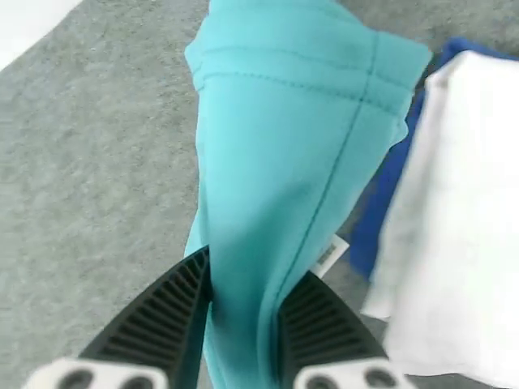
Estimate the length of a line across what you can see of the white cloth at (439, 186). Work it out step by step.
Real span ~ 16.7 cm
Opposite edges: (439, 70), (439, 374)
Apparent span = 374 - 70 = 304 px
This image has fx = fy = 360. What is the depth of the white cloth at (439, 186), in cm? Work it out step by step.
Distance = focal length * real span / apparent span = 360 * 16.7 / 304 = 19.8 cm
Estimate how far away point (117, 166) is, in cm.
30.5
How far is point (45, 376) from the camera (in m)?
0.07
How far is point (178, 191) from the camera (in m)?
0.29
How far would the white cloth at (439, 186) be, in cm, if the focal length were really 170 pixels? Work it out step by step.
Distance = focal length * real span / apparent span = 170 * 16.7 / 304 = 9.3 cm
